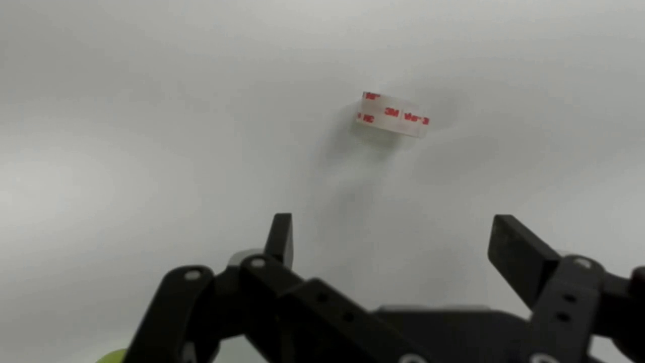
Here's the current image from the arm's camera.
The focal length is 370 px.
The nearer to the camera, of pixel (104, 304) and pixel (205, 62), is pixel (205, 62).
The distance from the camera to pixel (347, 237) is 27.4 cm.
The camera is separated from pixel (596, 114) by 25.6 cm.
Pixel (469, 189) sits 26.7 cm from the camera.
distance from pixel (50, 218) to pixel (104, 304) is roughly 7.5 cm
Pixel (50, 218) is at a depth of 26.7 cm.
